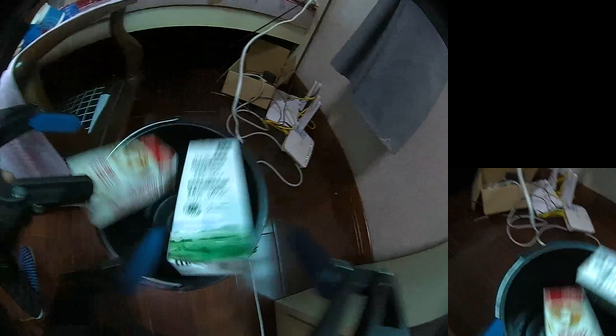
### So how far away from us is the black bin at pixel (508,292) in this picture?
I'd say 24 cm.

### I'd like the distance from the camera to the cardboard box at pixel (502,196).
65 cm from the camera.

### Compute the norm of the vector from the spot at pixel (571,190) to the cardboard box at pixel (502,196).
Roughly 27 cm.

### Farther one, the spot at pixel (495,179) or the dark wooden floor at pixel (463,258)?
The spot at pixel (495,179) is more distant.

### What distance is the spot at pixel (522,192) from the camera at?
67 cm, roughly.

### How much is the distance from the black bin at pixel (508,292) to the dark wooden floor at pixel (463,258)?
Estimated: 40 cm.

